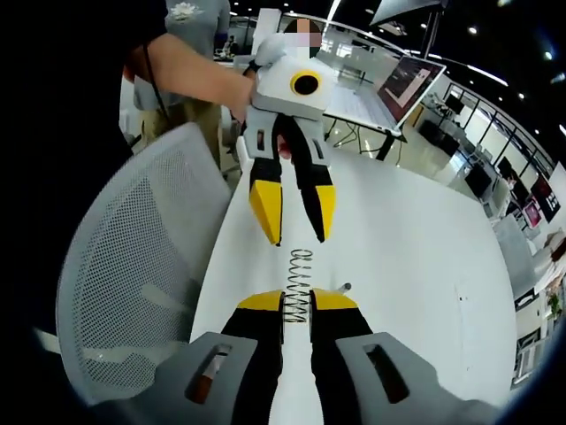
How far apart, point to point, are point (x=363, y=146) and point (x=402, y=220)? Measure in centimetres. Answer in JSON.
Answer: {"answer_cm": 227.7}
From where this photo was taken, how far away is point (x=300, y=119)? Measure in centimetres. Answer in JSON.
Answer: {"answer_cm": 18.0}
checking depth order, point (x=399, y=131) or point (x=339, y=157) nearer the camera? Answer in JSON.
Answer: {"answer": "point (x=399, y=131)"}
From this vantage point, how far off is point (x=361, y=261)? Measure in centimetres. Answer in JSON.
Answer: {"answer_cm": 32.5}
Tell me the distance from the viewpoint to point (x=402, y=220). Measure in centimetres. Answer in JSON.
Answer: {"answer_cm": 41.9}
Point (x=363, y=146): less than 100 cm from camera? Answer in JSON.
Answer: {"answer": false}
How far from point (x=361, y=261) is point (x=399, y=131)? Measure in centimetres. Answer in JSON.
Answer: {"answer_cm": 35.6}
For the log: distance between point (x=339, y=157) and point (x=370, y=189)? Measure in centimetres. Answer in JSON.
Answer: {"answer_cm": 14.6}
